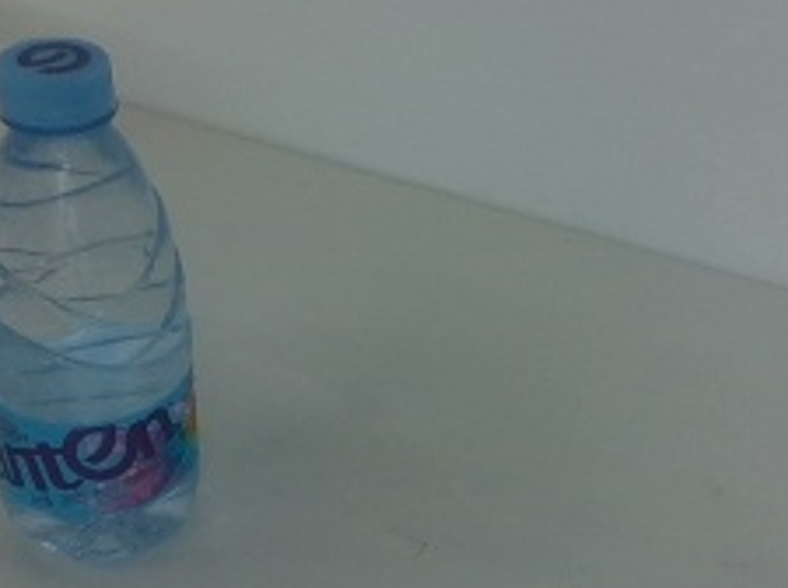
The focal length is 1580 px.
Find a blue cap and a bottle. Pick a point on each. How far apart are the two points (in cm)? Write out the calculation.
Blue cap: at (50, 85), depth ≈ 42.4 cm
Bottle: at (82, 330), depth ≈ 45.4 cm
Gap across the image ≈ 6.5 cm
Depth gap = 45.4 - 42.4 = 3.0 cm
Distance = sqrt(gap across the image^2 + depth gap^2) = sqrt(6.5^2 + 3.0^2) = 7.2 cm
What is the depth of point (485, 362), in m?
0.60
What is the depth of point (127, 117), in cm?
75.8
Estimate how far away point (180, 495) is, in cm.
51.0
